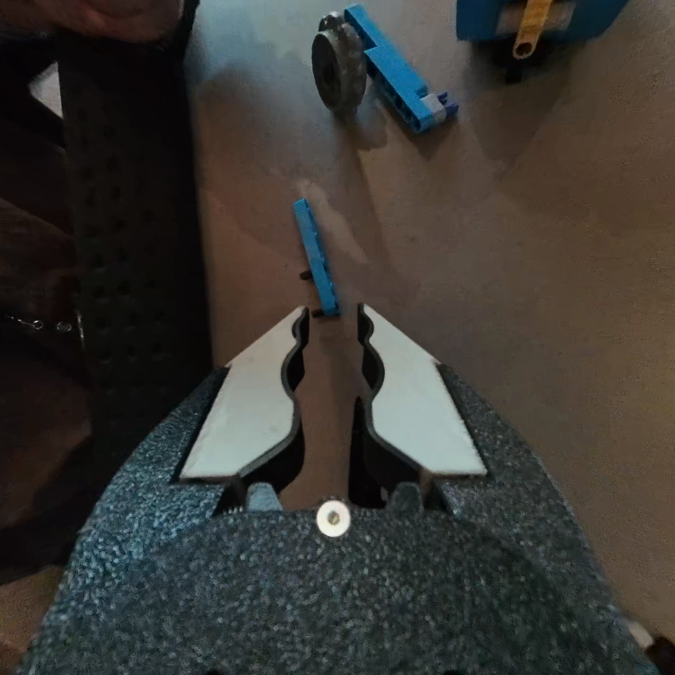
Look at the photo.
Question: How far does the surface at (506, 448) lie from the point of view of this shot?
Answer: 2.7 in

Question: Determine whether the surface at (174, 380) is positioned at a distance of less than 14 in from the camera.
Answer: yes

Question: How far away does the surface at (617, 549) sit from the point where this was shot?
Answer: 5.1 in

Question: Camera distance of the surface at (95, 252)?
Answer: 7.9 in

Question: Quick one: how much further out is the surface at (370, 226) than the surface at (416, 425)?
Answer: 3.5 in

